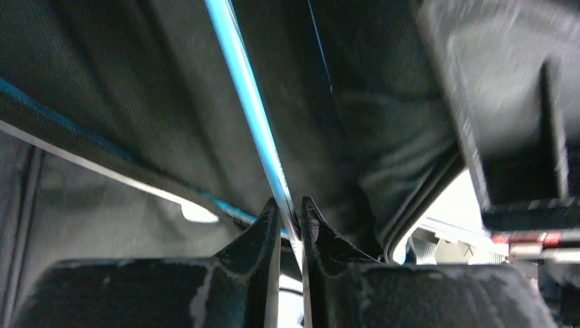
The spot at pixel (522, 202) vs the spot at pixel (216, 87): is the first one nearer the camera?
yes
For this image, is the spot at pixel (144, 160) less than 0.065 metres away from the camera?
no
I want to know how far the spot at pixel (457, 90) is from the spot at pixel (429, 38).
0.018 metres
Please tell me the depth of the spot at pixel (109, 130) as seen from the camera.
0.139 metres
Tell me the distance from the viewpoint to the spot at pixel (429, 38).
0.074 metres
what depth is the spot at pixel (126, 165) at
0.145 metres
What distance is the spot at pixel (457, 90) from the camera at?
0.083 metres
